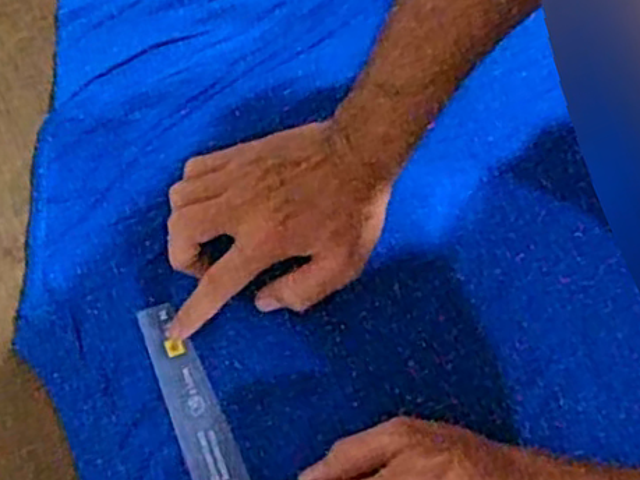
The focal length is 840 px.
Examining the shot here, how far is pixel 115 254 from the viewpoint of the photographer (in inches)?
20.85

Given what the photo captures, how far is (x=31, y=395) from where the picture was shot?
51.0 cm

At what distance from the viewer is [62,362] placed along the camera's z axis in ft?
1.691

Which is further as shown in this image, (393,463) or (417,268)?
(417,268)

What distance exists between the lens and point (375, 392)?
530mm

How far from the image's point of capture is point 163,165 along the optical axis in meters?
0.551

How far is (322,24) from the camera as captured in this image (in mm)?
573

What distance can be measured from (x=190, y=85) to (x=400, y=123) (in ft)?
0.516

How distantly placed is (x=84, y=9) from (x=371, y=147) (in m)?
0.234

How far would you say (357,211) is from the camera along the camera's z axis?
0.501 m

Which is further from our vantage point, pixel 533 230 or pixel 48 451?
pixel 533 230

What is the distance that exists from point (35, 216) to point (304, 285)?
18.2 centimetres

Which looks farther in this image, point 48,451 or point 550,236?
point 550,236

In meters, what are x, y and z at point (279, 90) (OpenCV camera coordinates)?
(-0.028, -0.102, 0.567)

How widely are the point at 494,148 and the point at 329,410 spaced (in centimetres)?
20.1

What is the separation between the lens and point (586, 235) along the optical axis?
0.559 meters

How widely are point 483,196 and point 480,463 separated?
179 mm

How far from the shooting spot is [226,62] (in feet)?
1.865

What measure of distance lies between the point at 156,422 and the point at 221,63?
241mm

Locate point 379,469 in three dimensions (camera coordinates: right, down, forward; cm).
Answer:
(3.3, 12.7, 47.3)

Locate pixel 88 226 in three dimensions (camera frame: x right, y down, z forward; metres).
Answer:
(-0.150, -0.009, 0.533)
